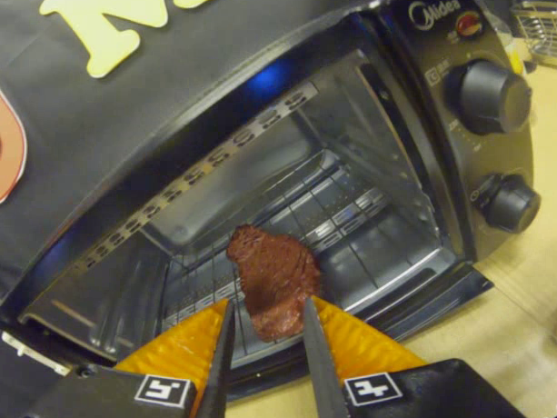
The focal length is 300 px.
From the camera, how far is the spot at pixel column 51, row 41?
32.0 cm
So how far away from us is the spot at pixel column 271, row 315 in this picture?
18.9 cm
Of the spot at pixel column 98, row 30 and the spot at pixel column 400, row 315, which sits deeper in the scene?
the spot at pixel column 98, row 30
Check whether the distance from the camera to the spot at pixel column 276, row 357 is below 10 cm. True or false?
false
How far away from the viewer does the spot at pixel column 426, row 62 sit?
8.7 cm
What depth does the camera see the spot at pixel column 178, row 124 at?
9.4 cm
